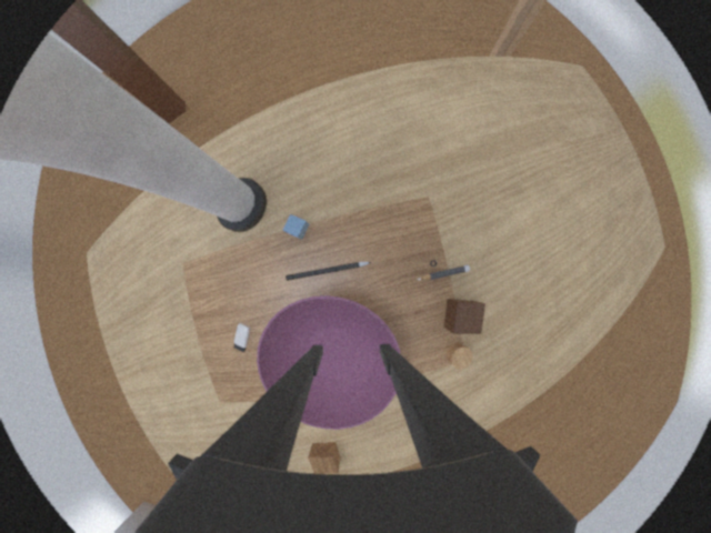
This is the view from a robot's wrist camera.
**Question:** So how far away from us is the bowl seen at (344, 361) in this picture?
1) 488 mm
2) 168 mm
3) 342 mm
4) 240 mm
**Answer:** 3)

**Question:** the depth at the cube seen at (464, 317)?
1) 445 mm
2) 299 mm
**Answer:** 2)

**Question:** Guess how far the plug seen at (241, 337) is from the lens.
1) 340 mm
2) 167 mm
3) 690 mm
**Answer:** 1)

**Question:** please estimate depth for the spot at (521, 389)
1) 201 mm
2) 554 mm
3) 334 mm
4) 921 mm
**Answer:** 3)

**Question:** What distance is the spot at (204, 48) from the camera at?
1) 1103 mm
2) 1782 mm
**Answer:** 1)

**Question:** distance from camera to the pen seen at (326, 270)?
1) 343 mm
2) 234 mm
3) 159 mm
4) 504 mm
**Answer:** 1)

**Question:** Please tell me the depth of the spot at (294, 104) as seen from the camera.
1) 366 mm
2) 206 mm
3) 116 mm
**Answer:** 1)

**Question:** how far between the cube seen at (464, 317) and the pen seen at (326, 270)
1) 119 mm
2) 359 mm
3) 206 mm
4) 624 mm
**Answer:** 3)

